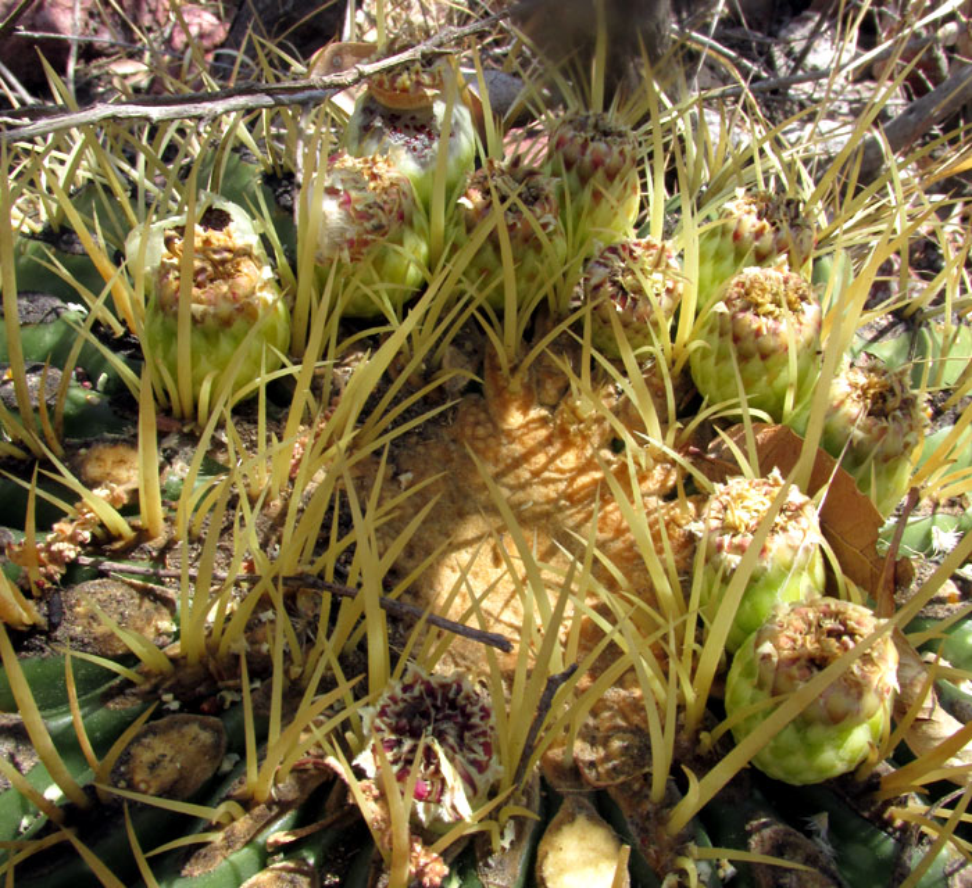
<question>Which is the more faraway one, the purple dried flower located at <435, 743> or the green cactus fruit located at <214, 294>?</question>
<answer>That's the green cactus fruit.</answer>
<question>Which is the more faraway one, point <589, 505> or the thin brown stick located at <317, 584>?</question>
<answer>That's point <589, 505>.</answer>
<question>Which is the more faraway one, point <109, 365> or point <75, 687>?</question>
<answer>That's point <109, 365>.</answer>
